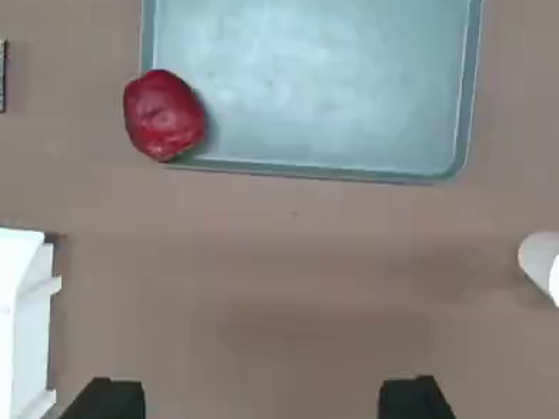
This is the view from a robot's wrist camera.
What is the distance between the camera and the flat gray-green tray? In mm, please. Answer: 578
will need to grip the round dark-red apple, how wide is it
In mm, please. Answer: 76
